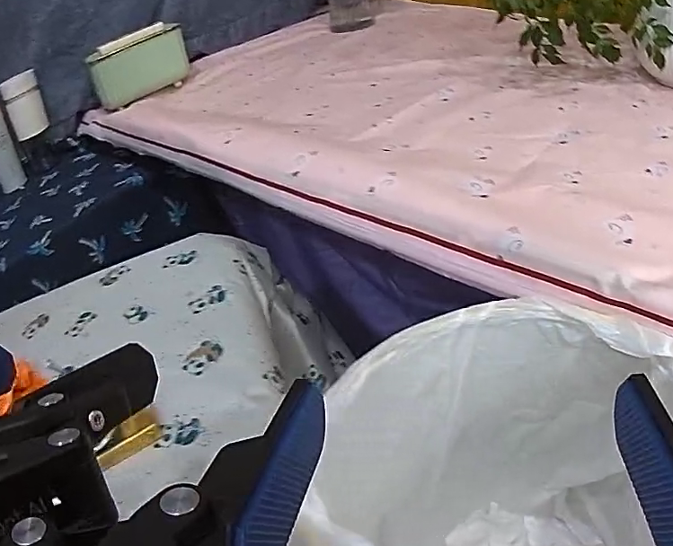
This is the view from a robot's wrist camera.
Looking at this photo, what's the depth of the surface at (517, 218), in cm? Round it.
39 cm, roughly.

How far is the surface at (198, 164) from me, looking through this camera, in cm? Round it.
67 cm.

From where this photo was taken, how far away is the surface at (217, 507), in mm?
Its depth is about 83 mm.

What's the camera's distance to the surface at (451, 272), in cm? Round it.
It's roughly 41 cm from the lens.

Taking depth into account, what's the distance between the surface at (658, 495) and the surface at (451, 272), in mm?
Somewhere around 338 mm.

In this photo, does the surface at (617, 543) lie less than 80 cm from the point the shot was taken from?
yes

